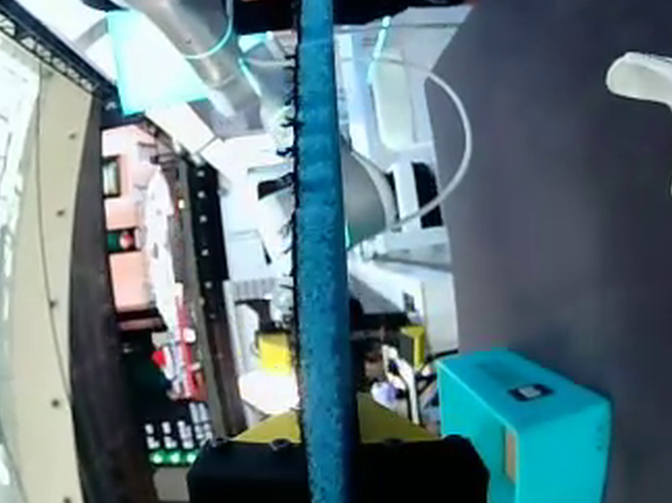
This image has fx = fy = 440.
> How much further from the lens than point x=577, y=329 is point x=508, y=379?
9.5 centimetres.
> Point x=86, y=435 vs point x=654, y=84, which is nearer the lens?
Point x=654, y=84.
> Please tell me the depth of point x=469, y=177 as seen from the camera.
89.7 centimetres.
